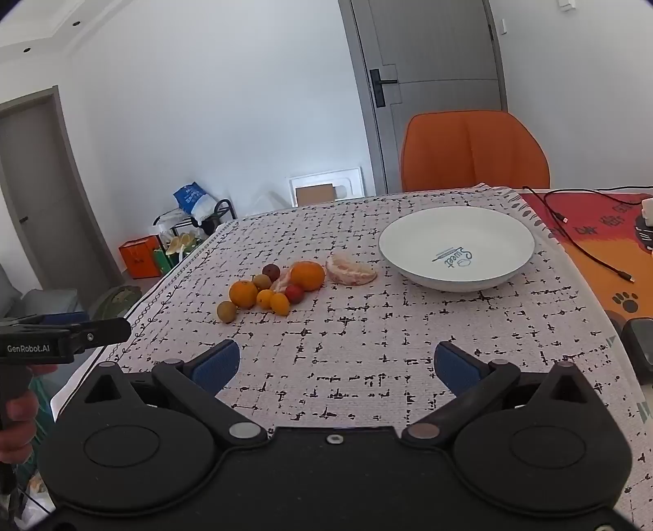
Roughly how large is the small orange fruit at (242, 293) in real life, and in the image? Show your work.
True size ≈ 3.6 cm
Edge pixels: (240, 307), (245, 280)
Size in pixels = √((245 − 240)² + (307 − 280)²) = 27 px
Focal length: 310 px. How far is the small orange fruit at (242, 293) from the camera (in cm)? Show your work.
Distance from the camera = focal length × true size / size in pixels = 310 × 3.6 / 27 = 41.3 cm
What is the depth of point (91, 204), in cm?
211.6
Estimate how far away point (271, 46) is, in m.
1.467
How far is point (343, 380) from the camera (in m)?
0.261
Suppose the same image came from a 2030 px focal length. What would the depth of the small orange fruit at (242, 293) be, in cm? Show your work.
Distance from the camera = focal length × true size / size in pixels = 2030 × 3.6 / 27 = 270.7 cm
